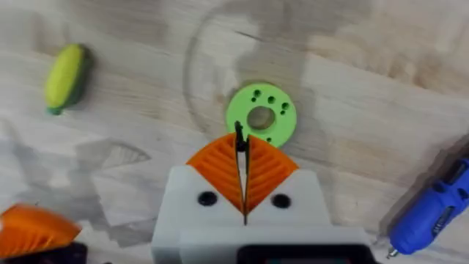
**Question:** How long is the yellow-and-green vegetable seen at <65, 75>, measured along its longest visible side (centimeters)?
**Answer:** 9.3 cm.

